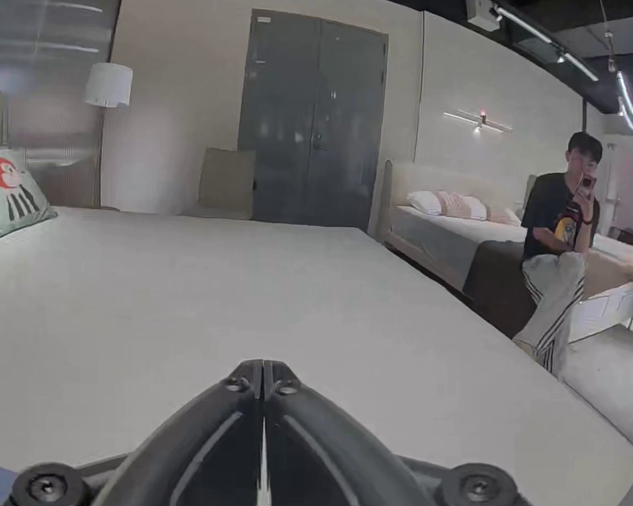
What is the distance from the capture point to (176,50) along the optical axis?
7.462ft

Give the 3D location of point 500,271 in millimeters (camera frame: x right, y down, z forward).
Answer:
(1082, 125, 1619)

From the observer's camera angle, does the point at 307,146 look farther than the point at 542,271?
Yes

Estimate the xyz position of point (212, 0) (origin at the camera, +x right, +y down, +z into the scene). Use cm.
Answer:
(-92.9, -245.9, 219.4)

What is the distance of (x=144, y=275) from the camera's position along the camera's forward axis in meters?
0.667

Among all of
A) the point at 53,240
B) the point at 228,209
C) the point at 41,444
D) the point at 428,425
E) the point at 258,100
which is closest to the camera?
the point at 41,444

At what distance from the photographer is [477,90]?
3.115m

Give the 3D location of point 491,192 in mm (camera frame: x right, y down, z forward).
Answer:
(2089, -667, 3259)

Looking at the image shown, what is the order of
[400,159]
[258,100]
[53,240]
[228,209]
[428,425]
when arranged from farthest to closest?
1. [400,159]
2. [258,100]
3. [228,209]
4. [53,240]
5. [428,425]

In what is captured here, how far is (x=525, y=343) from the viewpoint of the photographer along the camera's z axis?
3.402 ft

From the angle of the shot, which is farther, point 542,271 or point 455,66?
point 455,66

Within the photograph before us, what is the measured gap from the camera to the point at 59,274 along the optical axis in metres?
0.563

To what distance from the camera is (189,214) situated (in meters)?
1.805

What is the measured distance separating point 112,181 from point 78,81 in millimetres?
1046

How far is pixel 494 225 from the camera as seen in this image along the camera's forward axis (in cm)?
260.3

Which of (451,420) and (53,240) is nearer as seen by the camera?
(451,420)

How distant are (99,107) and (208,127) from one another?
1097mm

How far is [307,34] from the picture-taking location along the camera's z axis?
253.0 centimetres

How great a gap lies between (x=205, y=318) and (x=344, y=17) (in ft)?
10.715

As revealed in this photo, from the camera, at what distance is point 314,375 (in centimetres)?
45.0

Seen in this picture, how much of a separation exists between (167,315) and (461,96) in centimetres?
378.9

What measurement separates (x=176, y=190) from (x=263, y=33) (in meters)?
1.769

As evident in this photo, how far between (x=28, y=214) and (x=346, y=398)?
48.38 inches
